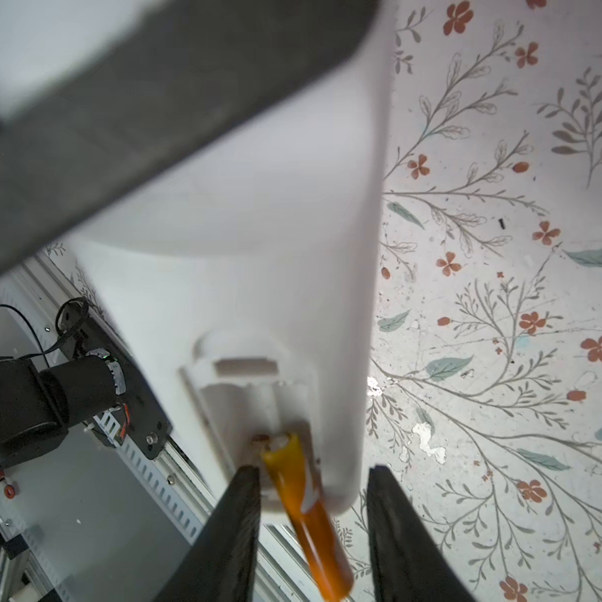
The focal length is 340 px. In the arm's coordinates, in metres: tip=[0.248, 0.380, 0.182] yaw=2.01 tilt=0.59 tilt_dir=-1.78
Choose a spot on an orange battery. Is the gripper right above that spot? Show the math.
Orange battery: pixel (302, 498)
Where the gripper would land: (311, 484)
Gap right in the picture ≈ 0.000 m
Gap up in the picture ≈ -0.001 m
Picture right, in the arm's axes = (cos(yaw), sin(yaw)) = (cos(2.01), sin(2.01)) = (-0.425, 0.905)
Picture up, in the arm's axes = (-sin(yaw), cos(yaw)) = (-0.905, -0.425)
Move = gap right × picture right + gap up × picture up = 0.000 × (-0.425, 0.905) + (-0.001) × (-0.905, -0.425) = (0.001, 0.000) m
New position = tip + move = (0.248, 0.380) + (0.001, 0.000) = (0.249, 0.380) m
Distance to move = √(0.001² + 0.000²) = 0.001 m
Lined up (within 0.02 m)? 0.001 < 0.02, so yes
